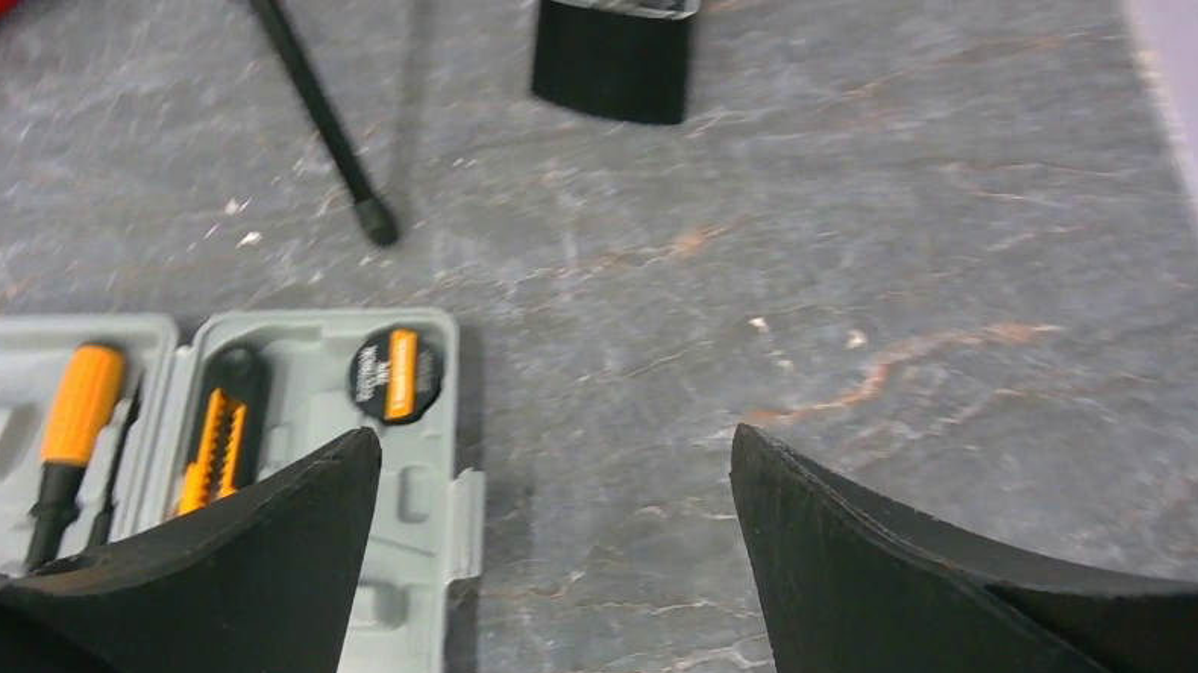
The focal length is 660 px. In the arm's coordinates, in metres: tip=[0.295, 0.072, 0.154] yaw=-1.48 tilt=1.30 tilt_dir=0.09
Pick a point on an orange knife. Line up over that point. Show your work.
Orange knife: at (216, 432)
Where the gripper would land: (561, 542)
Error right in the image ≈ -0.149 m
Error up in the image ≈ 0.043 m
Image right, in the arm's axes = (cos(yaw), sin(yaw)) = (cos(-1.48), sin(-1.48)) = (0.091, -0.996)
Image up, in the arm's axes = (-sin(yaw), cos(yaw)) = (0.996, 0.091)
Move = error right × image right + error up × image up = -0.149 × (0.091, -0.996) + 0.043 × (0.996, 0.091) = (0.029, 0.152) m
Goal = tip + move = (0.295, 0.072) + (0.029, 0.152) = (0.324, 0.224) m
Length of the move = √(0.029² + 0.152²) = 0.155 m
Lined up to begin with (within 0.02 m)? 0.155 ≥ 0.02, so no
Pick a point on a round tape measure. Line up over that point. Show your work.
Round tape measure: at (393, 373)
Where the gripper would land: (561, 542)
Error right in the image ≈ -0.075 m
Error up in the image ≈ 0.071 m
Image right, in the arm's axes = (cos(yaw), sin(yaw)) = (cos(-1.48), sin(-1.48)) = (0.091, -0.996)
Image up, in the arm's axes = (-sin(yaw), cos(yaw)) = (0.996, 0.091)
Move = error right × image right + error up × image up = -0.075 × (0.091, -0.996) + 0.071 × (0.996, 0.091) = (0.064, 0.081) m
Goal = tip + move = (0.295, 0.072) + (0.064, 0.081) = (0.359, 0.153) m
Length of the move = √(0.064² + 0.081²) = 0.103 m
Lined up to begin with (within 0.02 m)? 0.103 ≥ 0.02, so no
